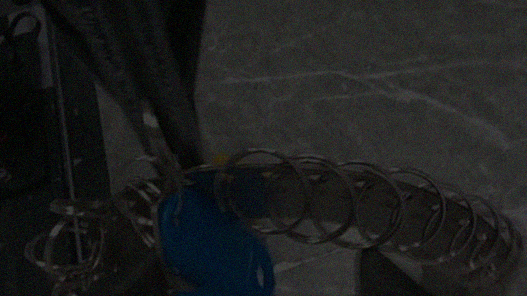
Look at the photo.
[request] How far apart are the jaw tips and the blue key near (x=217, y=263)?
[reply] 14 millimetres
